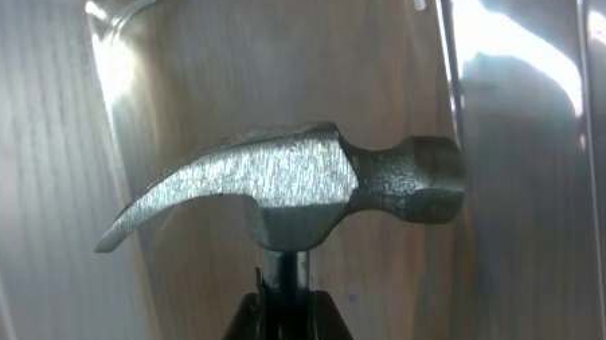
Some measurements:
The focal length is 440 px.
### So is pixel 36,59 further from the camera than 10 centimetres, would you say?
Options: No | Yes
Yes

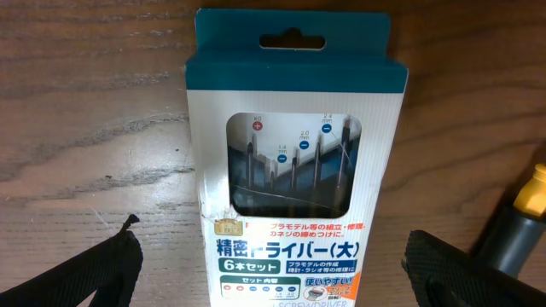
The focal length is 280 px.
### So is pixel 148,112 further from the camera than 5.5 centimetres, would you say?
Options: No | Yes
Yes

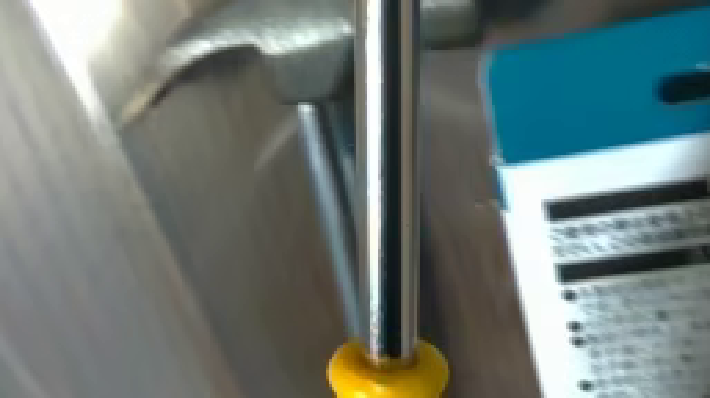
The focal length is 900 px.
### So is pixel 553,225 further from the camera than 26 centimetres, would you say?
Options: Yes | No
No

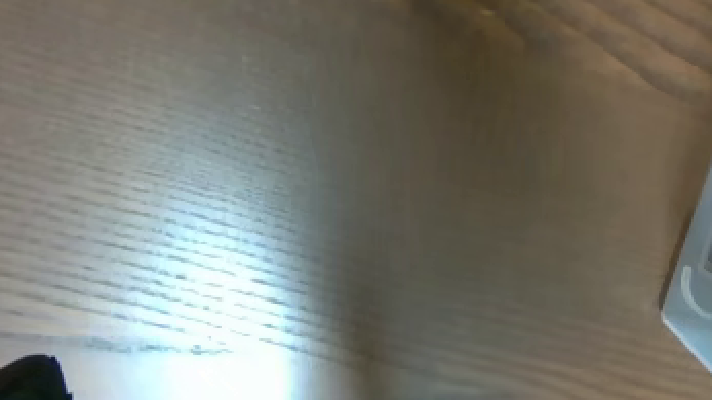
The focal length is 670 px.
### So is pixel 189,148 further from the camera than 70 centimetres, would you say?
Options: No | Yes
No

